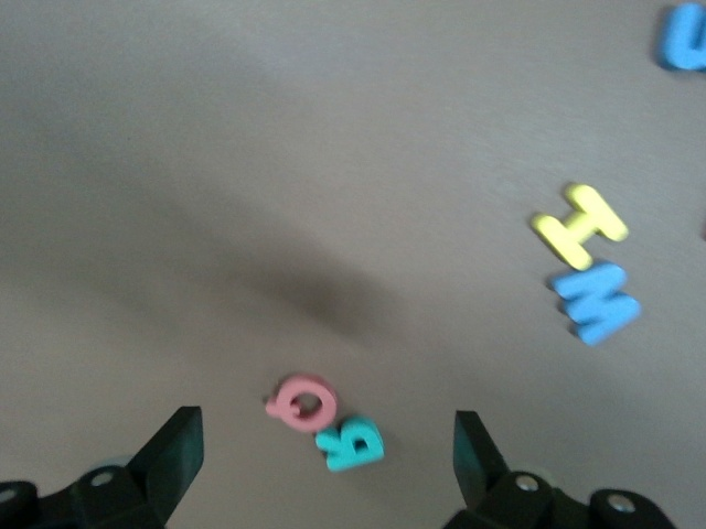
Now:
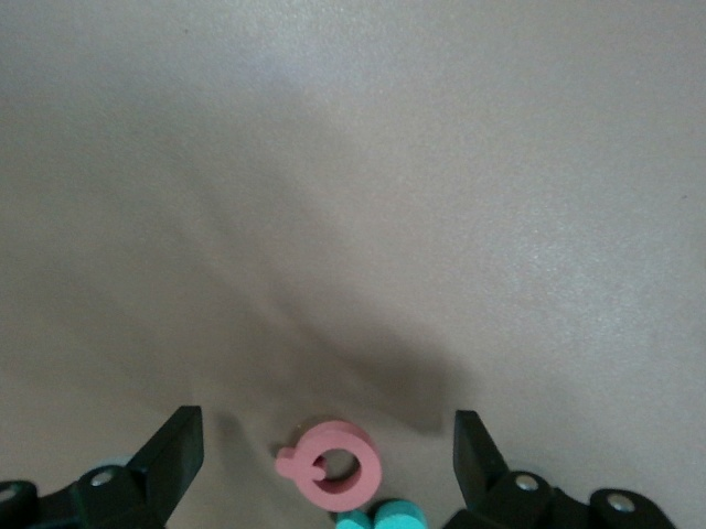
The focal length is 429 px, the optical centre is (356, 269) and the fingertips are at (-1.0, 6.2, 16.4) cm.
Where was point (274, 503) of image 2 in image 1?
[268, 431]
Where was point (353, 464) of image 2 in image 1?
[317, 400]
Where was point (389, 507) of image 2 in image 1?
[349, 422]
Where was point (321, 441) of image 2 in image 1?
[293, 389]
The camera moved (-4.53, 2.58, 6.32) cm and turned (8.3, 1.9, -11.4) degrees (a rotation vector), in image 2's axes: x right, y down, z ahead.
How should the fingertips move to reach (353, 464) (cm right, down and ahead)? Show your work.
Same point in image 1: (317, 400)
Lens distortion: small
Corrected for the turn = (317, 400) rotated by (-8.3, -1.9, 11.4) degrees = (267, 459)
Disparity in x = 267 − 353 = -86 px
Pixels from centre = 267 − 356 = -89 px
Depth = (focal length × move right − pixels from centre × move ahead) / disparity = (429 × (-4.53) − (-89) × 6.32) / (-86) = (-1943.37 − (-562.48)) / (-86) = -1380.89 / (-86) = 16.1 cm
Right of the camera = (x − centre x) × depth / focal length = (353 − 356) × 16.1 / 429 = -0.1 cm
Down from the camera = (y − centre y) × depth / focal length = (464 − 269) × 16.1 / 429 = 7.3 cm
Offset = (right, down, depth) − fingertips = (-0.1, 7.3, 16.1) − (-1.0, 6.2, 16.4) = (0.9, 1.1, -0.3) cm
Would closing now pinch that exact spot? maybe
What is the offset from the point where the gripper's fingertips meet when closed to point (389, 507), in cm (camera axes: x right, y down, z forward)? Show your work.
Same point in image 1: (349, 422)
Lens distortion: small
Corrected for the turn = (349, 422) rotated by (-8.3, -1.9, 11.4) degrees = (295, 490)
Disparity in x = 295 − 389 = -94 px
Pixels from centre = 295 − 356 = -61 px
Depth = (focal length × move right − pixels from centre × move ahead) / disparity = (429 × (-4.53) − (-61) × 6.32) / (-94) = (-1943.37 − (-385.52)) / (-94) = -1557.85 / (-94) = 16.6 cm
Right of the camera ≈ 1.3 cm
Down from the camera ≈ 9.4 cm
Offset = (right, down, depth) − fingertips = (1.3, 9.4, 16.6) − (-1.0, 6.2, 16.4) = (2.3, 3.2, 0.2) cm
Would closing now pinch that exact spot? no
